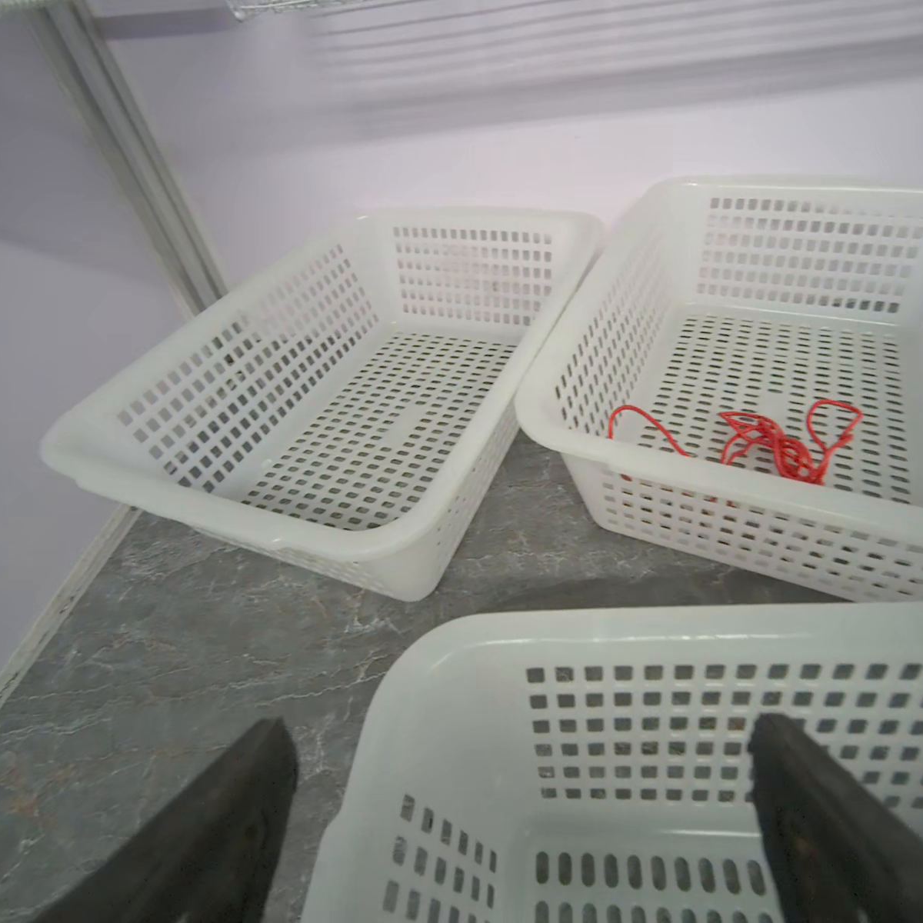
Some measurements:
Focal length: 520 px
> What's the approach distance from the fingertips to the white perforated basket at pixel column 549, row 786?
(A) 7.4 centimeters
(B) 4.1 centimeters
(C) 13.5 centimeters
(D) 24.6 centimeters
(A)
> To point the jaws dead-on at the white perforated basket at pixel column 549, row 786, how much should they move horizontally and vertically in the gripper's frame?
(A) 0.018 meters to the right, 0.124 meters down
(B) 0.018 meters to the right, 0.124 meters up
(A)
